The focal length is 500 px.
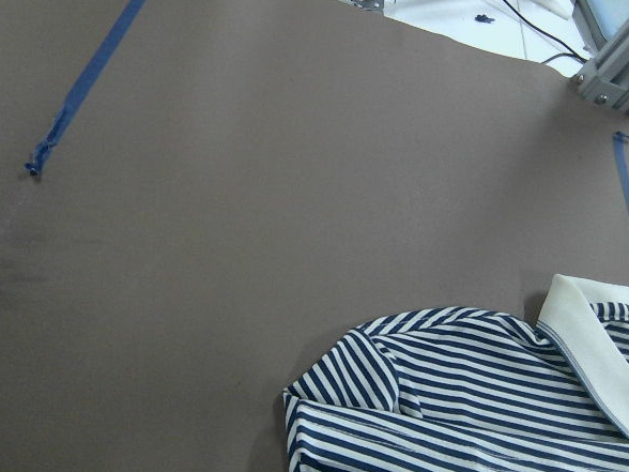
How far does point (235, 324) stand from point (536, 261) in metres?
0.200

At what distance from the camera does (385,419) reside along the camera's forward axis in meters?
0.229

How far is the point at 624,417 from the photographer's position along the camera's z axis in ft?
0.864

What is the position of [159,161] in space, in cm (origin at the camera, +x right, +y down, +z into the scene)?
(-9.0, -4.4, 29.2)

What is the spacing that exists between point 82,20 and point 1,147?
0.385 feet

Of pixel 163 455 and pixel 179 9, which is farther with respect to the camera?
pixel 179 9

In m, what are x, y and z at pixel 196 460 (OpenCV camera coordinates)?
(-0.051, 0.097, 0.214)

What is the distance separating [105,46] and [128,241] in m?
0.150

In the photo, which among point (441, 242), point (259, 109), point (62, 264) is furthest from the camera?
point (259, 109)

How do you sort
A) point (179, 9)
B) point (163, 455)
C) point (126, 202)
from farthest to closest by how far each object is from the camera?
point (179, 9) > point (126, 202) > point (163, 455)

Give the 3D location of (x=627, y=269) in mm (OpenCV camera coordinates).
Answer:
(217, 23, 342)

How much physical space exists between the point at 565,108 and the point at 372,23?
17.9 centimetres

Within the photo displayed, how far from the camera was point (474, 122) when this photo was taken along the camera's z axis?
0.385 m

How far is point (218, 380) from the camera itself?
0.234 m

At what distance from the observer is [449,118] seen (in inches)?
14.95

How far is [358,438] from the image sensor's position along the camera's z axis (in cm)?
22.1

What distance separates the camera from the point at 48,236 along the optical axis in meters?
0.251

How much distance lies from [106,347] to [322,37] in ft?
0.924

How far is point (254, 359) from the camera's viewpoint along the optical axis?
24.4 centimetres

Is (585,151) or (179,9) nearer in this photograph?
(179,9)

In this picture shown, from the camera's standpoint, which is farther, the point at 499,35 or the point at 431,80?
the point at 499,35

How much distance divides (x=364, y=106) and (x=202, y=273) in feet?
0.588

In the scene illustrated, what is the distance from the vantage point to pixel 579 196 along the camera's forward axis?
36.9cm
